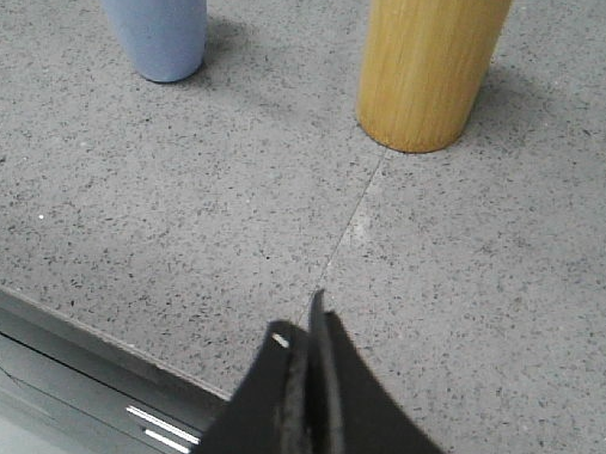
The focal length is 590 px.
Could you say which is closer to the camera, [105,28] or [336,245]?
[336,245]

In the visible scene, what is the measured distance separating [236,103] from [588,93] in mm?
266

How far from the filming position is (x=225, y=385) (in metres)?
0.31

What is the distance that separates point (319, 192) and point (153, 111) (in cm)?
14.1

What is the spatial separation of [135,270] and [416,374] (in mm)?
171

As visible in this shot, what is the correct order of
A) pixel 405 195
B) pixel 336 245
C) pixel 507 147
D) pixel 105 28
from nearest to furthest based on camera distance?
1. pixel 336 245
2. pixel 405 195
3. pixel 507 147
4. pixel 105 28

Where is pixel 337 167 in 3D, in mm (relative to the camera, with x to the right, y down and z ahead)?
(24, -40, 400)

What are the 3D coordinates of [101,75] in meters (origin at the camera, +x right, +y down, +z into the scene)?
(-0.155, -0.116, 0.447)

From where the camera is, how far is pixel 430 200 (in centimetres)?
38.6

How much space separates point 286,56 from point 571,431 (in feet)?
1.06

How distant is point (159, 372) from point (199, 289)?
0.165 ft

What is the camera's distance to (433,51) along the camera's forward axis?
33.5 centimetres

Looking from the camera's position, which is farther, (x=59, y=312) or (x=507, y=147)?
(x=507, y=147)

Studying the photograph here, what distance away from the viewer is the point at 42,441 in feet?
3.57

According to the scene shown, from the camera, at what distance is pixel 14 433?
1.10m

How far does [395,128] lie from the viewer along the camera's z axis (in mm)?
391

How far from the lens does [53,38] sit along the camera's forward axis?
470mm

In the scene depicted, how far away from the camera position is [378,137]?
0.40 m

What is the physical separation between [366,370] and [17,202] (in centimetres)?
34.5

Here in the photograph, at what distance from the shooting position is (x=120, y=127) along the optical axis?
1.365ft

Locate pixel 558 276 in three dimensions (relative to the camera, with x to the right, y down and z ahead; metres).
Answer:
(0.152, 0.029, 0.357)

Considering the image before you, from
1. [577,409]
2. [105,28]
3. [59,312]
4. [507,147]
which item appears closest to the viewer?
[577,409]

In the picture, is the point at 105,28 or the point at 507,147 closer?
the point at 507,147
